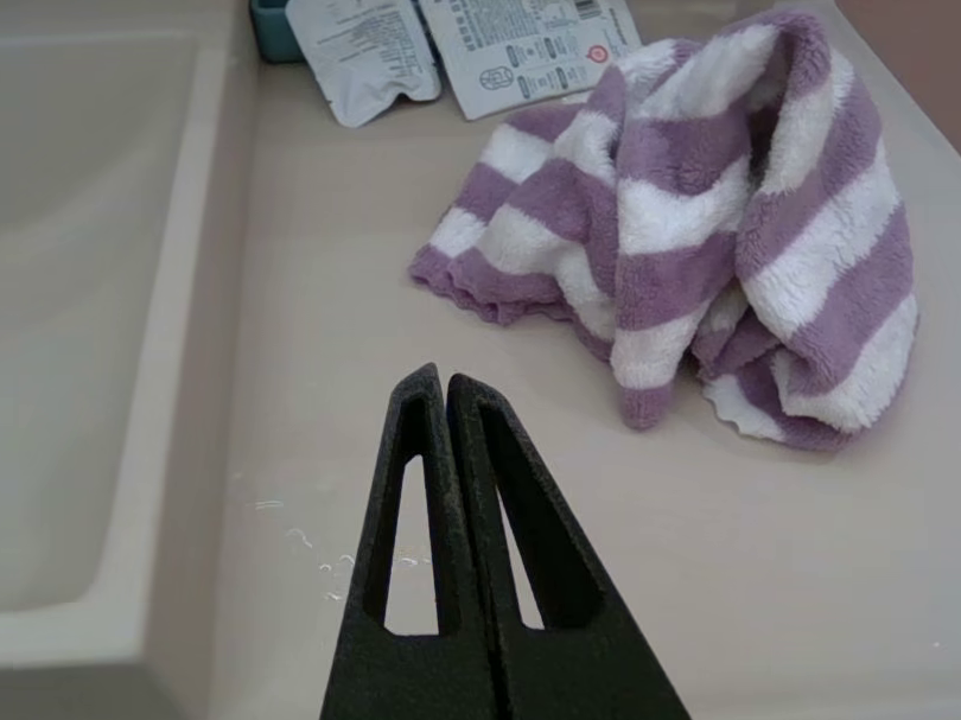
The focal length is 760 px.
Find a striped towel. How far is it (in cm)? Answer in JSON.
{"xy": [674, 216], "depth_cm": 26.4}
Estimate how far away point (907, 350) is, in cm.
27.7
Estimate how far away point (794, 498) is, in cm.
27.9
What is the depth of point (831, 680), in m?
0.239
